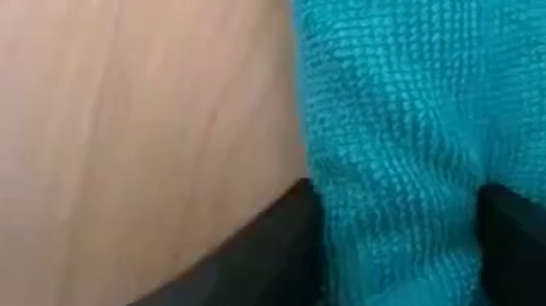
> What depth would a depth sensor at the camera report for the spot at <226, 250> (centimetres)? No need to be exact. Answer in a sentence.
Its depth is about 8 centimetres.
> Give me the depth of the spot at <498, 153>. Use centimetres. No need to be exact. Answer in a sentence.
It's 9 centimetres away.
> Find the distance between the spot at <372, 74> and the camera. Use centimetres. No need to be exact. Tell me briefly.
9 centimetres.
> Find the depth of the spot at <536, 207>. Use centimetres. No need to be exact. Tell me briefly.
Depth: 9 centimetres.
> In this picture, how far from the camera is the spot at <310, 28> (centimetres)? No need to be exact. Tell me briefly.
About 9 centimetres.
